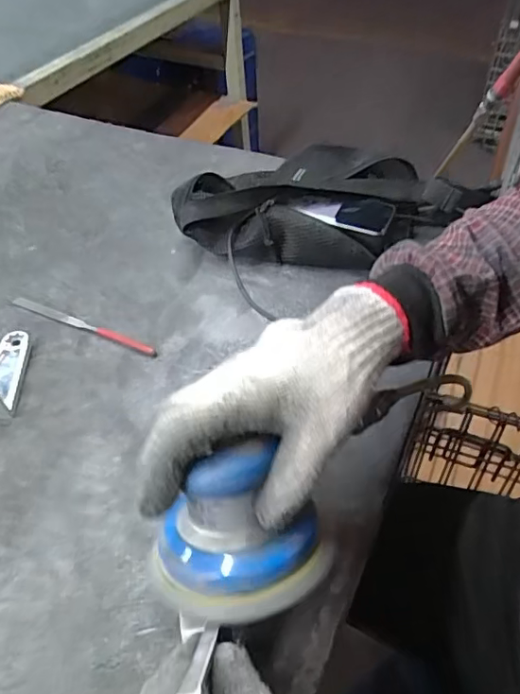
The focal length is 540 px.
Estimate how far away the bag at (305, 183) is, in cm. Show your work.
Edge pixels: (185, 181), (484, 204)
Actual span ≈ 34.0 cm
Apparent span = √((484 − 185)² + (204 − 181)²) = 300 px
Distance = focal length × actual span ÷ apparent span = 540 × 34.0 ÷ 300 = 61.2 cm
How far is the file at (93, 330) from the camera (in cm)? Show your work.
Edge pixels: (12, 299), (157, 354)
Actual span ≈ 15.3 cm
Apparent span = √((157 − 12)² + (354 − 299)²) = 155 px
Distance = focal length × actual span ÷ apparent span = 540 × 15.3 ÷ 155 = 53.3 cm
